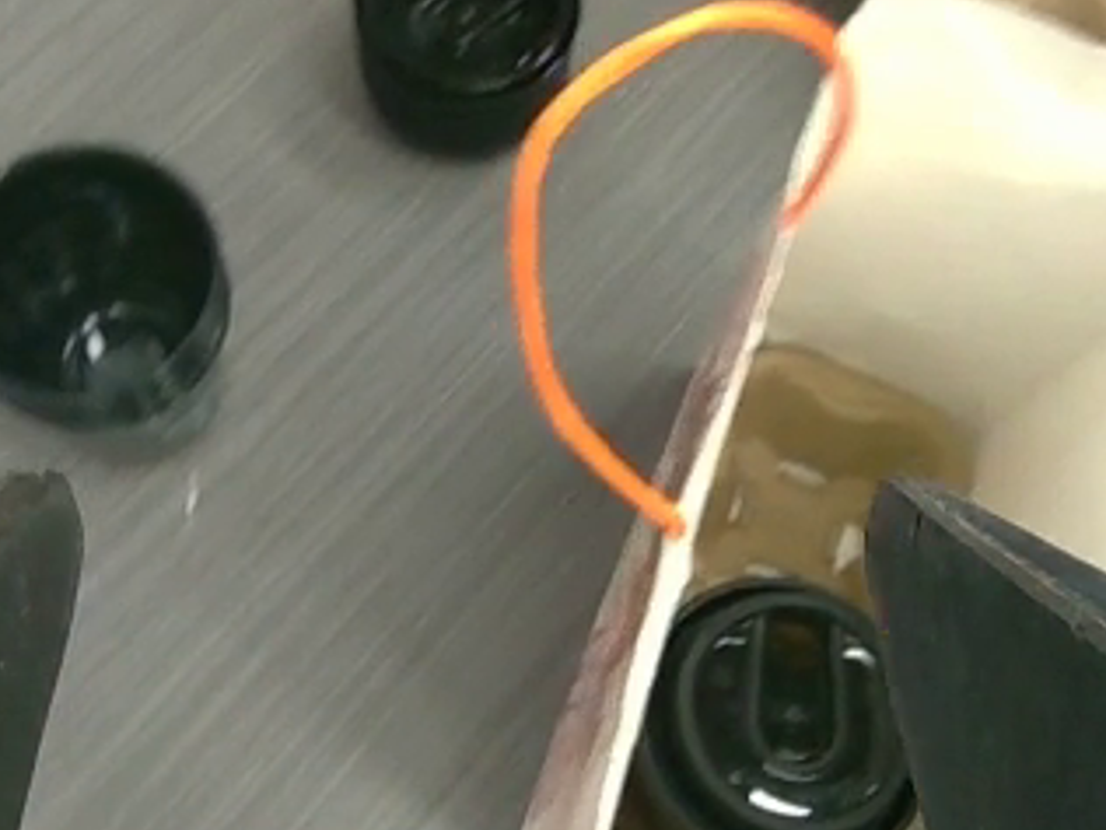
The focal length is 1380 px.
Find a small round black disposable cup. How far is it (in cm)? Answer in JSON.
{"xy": [82, 267], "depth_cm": 49.2}
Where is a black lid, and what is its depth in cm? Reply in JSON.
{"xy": [771, 761], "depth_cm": 38.8}
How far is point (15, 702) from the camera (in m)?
0.130
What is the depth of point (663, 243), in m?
0.587
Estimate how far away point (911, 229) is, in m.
0.401
